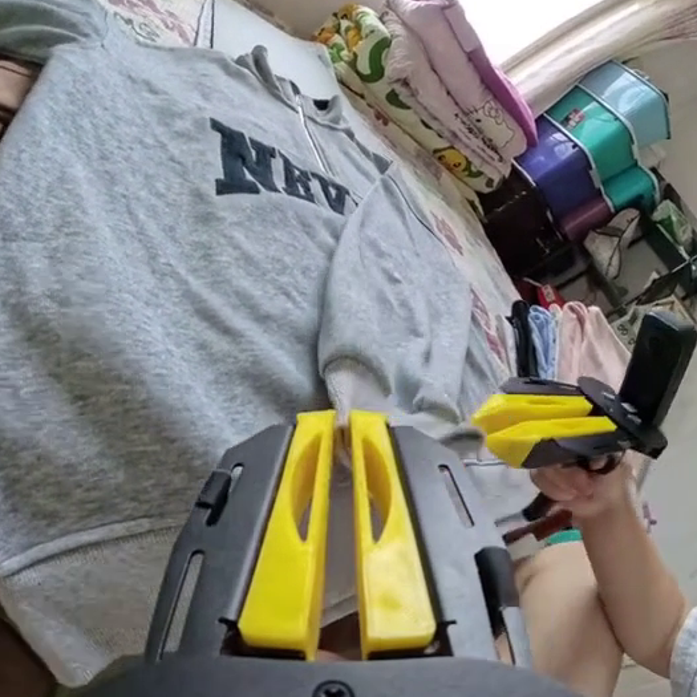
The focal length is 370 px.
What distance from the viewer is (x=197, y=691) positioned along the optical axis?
38mm

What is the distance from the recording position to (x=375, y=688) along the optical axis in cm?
4.1

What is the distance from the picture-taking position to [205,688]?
0.04m

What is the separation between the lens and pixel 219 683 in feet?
0.13

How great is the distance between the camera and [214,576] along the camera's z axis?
0.06m

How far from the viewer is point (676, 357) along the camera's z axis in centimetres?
19.3
